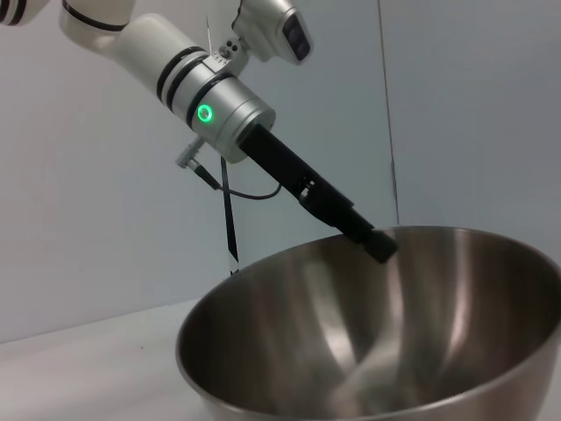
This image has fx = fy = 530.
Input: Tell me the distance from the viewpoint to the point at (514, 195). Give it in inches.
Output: 22.1 in
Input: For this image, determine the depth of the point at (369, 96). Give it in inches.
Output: 27.3 in
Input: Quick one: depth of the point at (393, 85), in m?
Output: 0.660 m
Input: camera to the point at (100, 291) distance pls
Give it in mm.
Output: 891 mm
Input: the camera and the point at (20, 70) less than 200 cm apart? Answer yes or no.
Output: yes
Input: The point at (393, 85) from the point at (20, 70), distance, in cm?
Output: 56.2 cm
